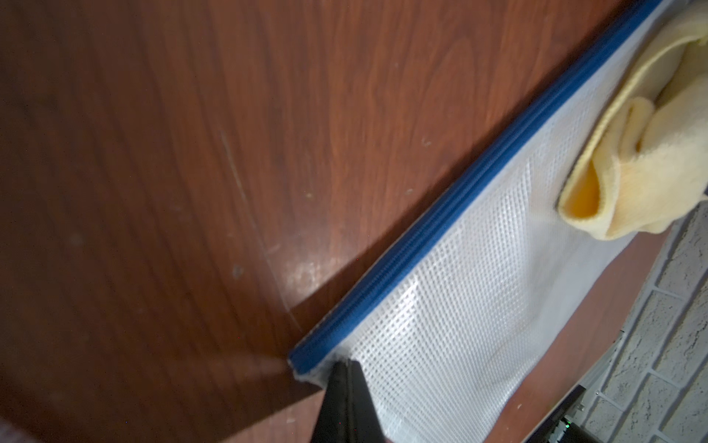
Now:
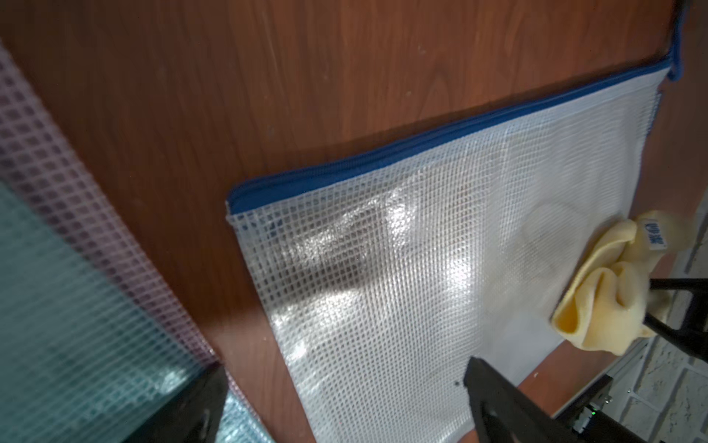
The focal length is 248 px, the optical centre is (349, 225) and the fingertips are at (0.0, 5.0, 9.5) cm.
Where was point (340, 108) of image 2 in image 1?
[327, 225]
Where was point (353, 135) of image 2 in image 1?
[343, 250]
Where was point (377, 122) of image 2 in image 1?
[372, 230]
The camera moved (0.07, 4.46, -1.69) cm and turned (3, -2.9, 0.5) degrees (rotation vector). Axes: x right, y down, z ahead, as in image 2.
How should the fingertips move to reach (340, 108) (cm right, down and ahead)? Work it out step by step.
Same point in image 1: (327, 225)
Lens distortion: small
Corrected for the turn = (327, 225) rotated by (-3, 2.9, -0.5) degrees = (340, 238)
Disparity in y = 238 - 108 = 130 px
Pixels from centre = 238 - 225 = 13 px
Depth = (focal length * move down - pixels from centre * move ahead) / disparity = (248 * 4.46 - 13 * (-1.69)) / 130 = (1106.08 - (-21.97)) / 130 = 1128.05 / 130 = 8.7 cm
Right of the camera ~ -0.3 cm
Down from the camera ~ -3.8 cm
From the fingertips = (right, down, depth) - fingertips = (-0.3, -3.8, 8.7) - (0.0, 5.0, 9.5) = (-0.3, -8.8, -0.8) cm
If I closed now, would that point be between the fingertips? no
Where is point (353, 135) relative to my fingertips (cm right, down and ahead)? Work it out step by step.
Same point in image 1: (343, 250)
Lens distortion: small
Corrected for the turn = (343, 250) rotated by (-3, 2.9, -0.5) degrees = (356, 263)
Disparity in y = 263 - 135 = 128 px
Pixels from centre = 263 - 225 = 38 px
Depth = (focal length * move down - pixels from centre * move ahead) / disparity = (248 * 4.46 - 38 * (-1.69)) / 128 = (1106.08 - (-64.22)) / 128 = 1170.3 / 128 = 9.1 cm
Right of the camera ~ 0.1 cm
Down from the camera ~ -3.1 cm
From the fingertips = (right, down, depth) - fingertips = (0.1, -3.1, 9.1) - (0.0, 5.0, 9.5) = (0.1, -8.1, -0.4) cm
If I closed now, would that point be between the fingertips? no
